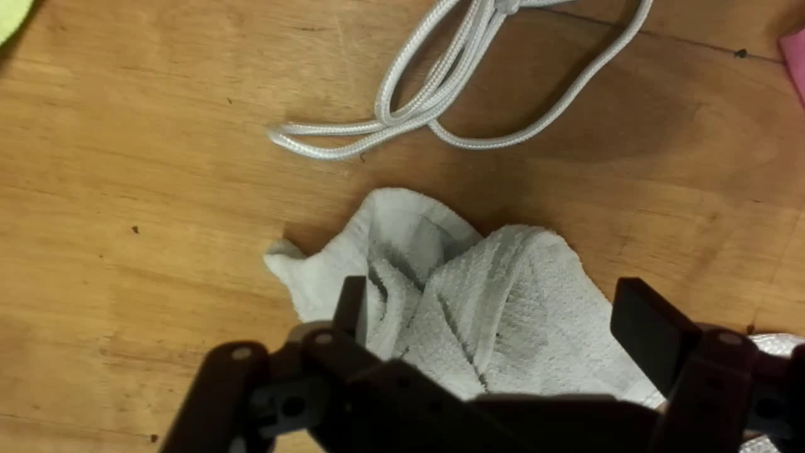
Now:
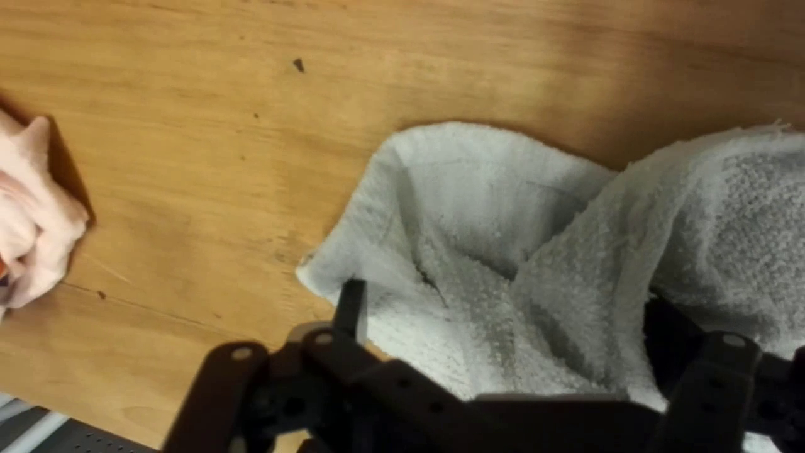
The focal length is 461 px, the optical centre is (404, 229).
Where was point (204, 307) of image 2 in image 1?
[25, 403]
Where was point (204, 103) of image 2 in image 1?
[63, 247]
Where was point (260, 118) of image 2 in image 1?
[104, 258]
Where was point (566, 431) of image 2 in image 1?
on the gripper
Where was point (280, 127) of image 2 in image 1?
[118, 263]
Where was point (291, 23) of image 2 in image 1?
[133, 208]
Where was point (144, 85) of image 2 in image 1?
[17, 234]
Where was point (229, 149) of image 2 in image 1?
[76, 277]
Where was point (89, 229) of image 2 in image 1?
out of view
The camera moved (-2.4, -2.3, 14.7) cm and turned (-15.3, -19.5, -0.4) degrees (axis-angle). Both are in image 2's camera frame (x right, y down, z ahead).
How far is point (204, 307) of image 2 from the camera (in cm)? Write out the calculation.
Match in image 1: (25, 403)
Lens distortion: small
With the camera's turn undone = (25, 403) rotated by (15.3, 19.5, 0.4) degrees = (249, 252)
Shift in y = 252 - 307 = -55 px
Pixels from centre = 252 - 229 = 23 px
Depth = (focal length * move down - pixels from centre * move ahead) / shift = (461 * (-2.3) - 23 * 14.7) / (-55) = (-1060.3 - 338.1) / (-55) = -1398.4 / (-55) = 25.4 cm
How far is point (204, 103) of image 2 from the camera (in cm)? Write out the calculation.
Match in image 1: (63, 247)
Lens distortion: small
With the camera's turn undone = (63, 247) rotated by (15.3, 19.5, 0.4) degrees = (259, 127)
Shift in x = 259 - 204 = 55 px
Pixels from centre = 259 - 404 = -145 px
Depth = (focal length * move right - pixels from centre * move ahead) / shift = (461 * (-2.4) - (-145) * 14.7) / 55 = (-1106.4 - (-2131.5)) / 55 = 1025.1 / 55 = 18.6 cm
